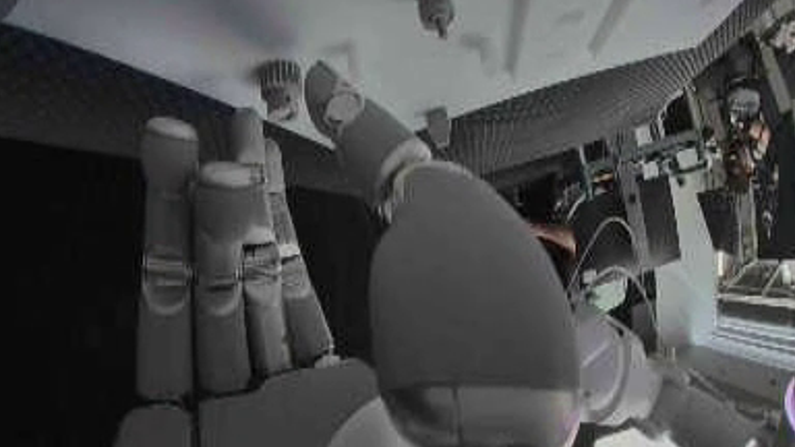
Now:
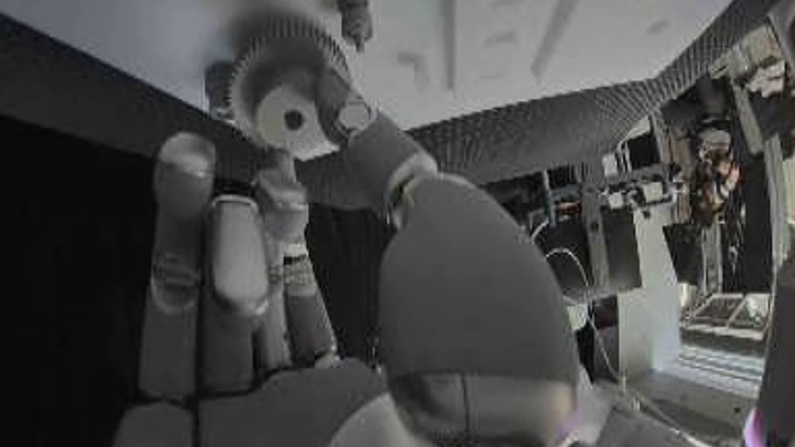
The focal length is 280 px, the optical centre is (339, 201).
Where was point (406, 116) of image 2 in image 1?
[463, 101]
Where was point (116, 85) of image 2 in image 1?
[157, 97]
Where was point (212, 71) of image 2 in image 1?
[267, 70]
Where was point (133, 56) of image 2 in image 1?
[178, 62]
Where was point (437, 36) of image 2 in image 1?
[505, 18]
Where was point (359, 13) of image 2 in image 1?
out of view
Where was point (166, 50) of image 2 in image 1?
[216, 52]
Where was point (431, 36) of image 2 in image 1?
[499, 18]
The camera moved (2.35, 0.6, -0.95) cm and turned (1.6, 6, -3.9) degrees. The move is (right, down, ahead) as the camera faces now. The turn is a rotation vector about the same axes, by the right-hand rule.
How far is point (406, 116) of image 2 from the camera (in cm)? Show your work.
Same point in image 1: (463, 101)
Lens distortion: too large to triangulate
Depth ≈ 23.5 cm
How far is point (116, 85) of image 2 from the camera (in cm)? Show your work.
Same point in image 1: (157, 97)
Lens distortion: too large to triangulate
Depth ≈ 12.8 cm
